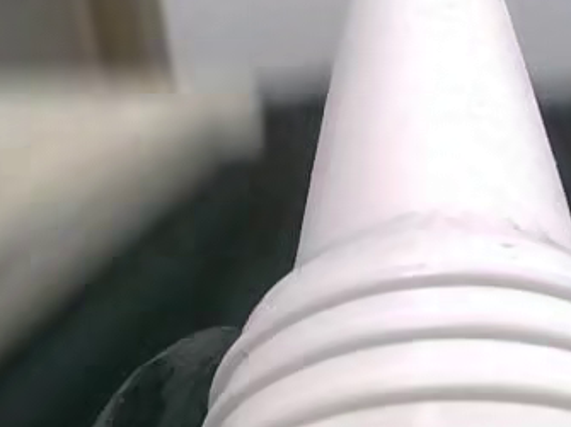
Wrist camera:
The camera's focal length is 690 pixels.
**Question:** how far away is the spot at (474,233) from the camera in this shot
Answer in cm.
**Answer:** 6 centimetres.

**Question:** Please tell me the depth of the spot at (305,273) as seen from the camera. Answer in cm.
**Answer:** 6 centimetres.

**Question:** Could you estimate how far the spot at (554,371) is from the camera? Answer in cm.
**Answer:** 5 centimetres.

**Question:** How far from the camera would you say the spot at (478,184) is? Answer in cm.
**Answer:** 7 centimetres.

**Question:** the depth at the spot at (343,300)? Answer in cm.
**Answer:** 6 centimetres.

